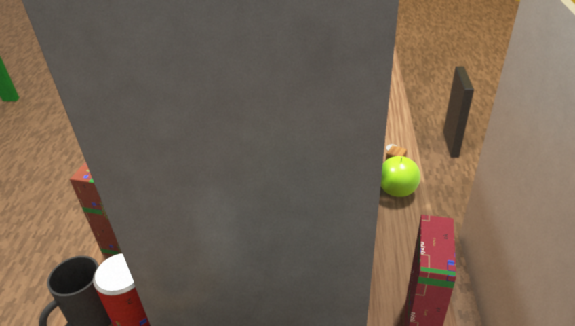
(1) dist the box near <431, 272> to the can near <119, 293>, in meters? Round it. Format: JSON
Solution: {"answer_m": 0.37}
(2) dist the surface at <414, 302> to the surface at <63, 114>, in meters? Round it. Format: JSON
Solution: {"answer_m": 2.50}
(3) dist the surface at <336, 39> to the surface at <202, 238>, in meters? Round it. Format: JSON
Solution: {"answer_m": 0.26}
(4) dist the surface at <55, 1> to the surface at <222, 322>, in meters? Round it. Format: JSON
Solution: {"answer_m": 0.41}
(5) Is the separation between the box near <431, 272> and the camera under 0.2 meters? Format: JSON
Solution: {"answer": false}
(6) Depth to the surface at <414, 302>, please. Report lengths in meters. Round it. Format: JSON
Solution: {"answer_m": 0.56}
